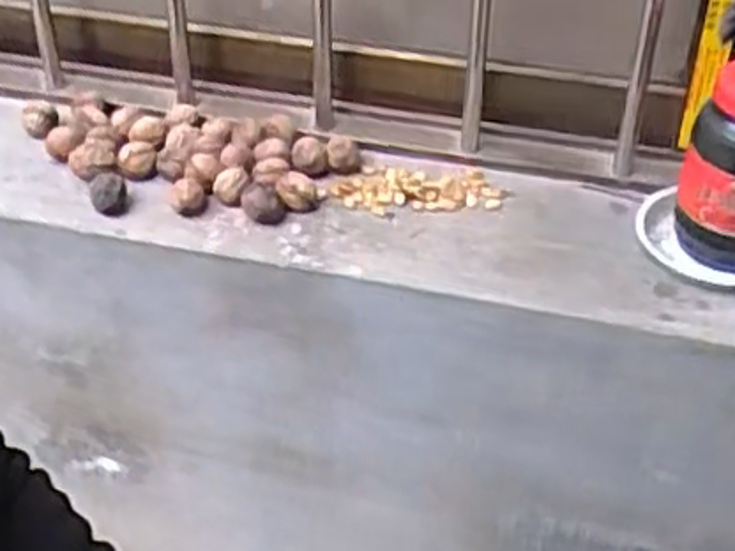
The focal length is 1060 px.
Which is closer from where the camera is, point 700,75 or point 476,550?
point 700,75

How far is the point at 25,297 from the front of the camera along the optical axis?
0.970 metres

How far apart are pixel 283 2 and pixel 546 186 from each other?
306 mm

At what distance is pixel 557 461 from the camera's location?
2.973 feet

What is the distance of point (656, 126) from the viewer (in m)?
0.987

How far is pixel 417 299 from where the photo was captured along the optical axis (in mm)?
843

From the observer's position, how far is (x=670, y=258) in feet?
2.831

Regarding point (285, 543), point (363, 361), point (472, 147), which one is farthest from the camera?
point (285, 543)

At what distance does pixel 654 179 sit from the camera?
3.031 ft

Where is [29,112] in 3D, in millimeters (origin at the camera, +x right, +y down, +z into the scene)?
(-324, -156, 1013)

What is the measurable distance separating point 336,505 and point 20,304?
354 millimetres

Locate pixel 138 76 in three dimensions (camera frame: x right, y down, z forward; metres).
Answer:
(-0.222, -0.193, 1.026)

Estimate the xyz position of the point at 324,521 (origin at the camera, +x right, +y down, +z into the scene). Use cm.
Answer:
(-4.3, 24.4, 105.3)

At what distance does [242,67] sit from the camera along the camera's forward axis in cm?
103.8

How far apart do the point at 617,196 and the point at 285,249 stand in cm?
29.7

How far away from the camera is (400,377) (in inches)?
34.96

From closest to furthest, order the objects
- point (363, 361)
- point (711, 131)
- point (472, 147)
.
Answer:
point (711, 131) < point (363, 361) < point (472, 147)

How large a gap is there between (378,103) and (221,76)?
163 millimetres

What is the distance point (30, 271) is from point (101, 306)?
0.071 metres

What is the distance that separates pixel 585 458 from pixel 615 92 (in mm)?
322

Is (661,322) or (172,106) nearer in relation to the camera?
(661,322)

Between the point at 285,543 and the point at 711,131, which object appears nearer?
the point at 711,131

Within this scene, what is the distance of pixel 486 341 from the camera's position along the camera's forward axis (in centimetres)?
83.8
